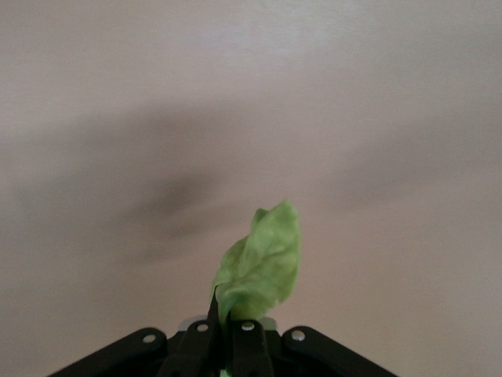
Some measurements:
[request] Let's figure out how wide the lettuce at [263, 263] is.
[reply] I'd estimate 3.6 cm.
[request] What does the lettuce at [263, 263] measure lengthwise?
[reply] My estimate is 6.3 cm.
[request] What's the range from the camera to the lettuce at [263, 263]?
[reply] Around 14.3 cm.
